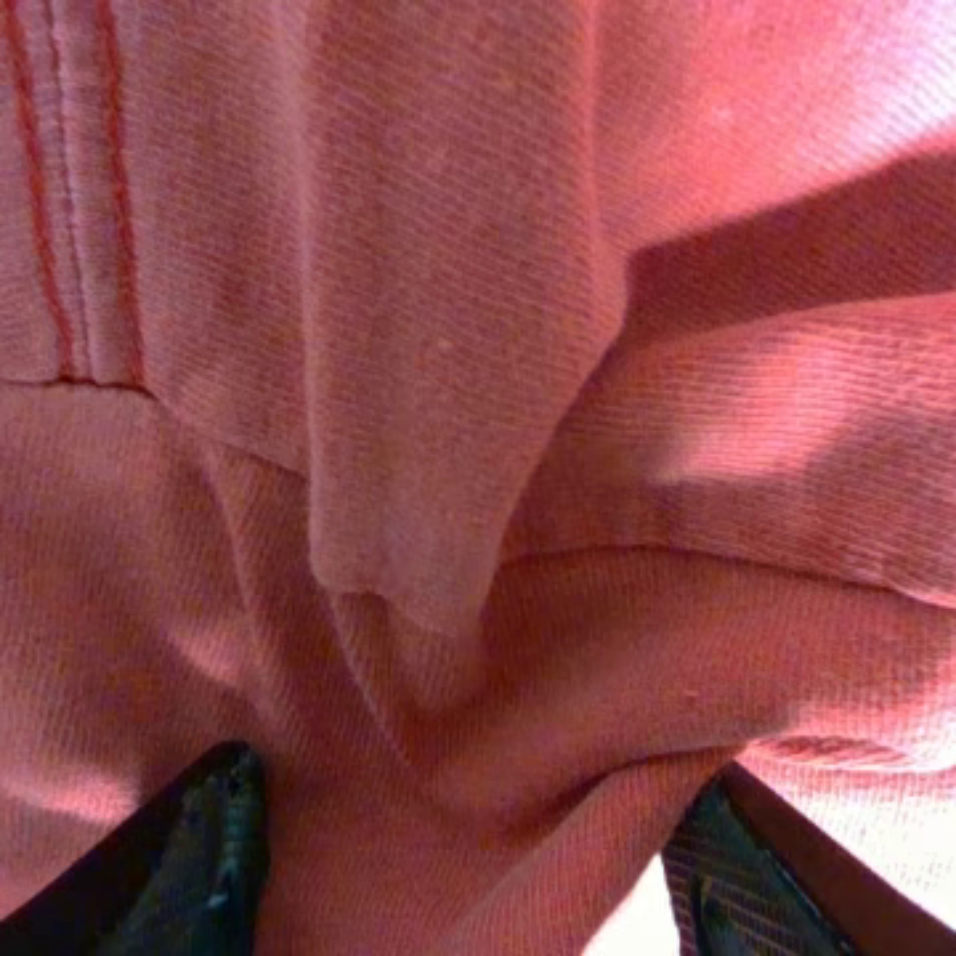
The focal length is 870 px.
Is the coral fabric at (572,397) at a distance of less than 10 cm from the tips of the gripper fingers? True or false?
true
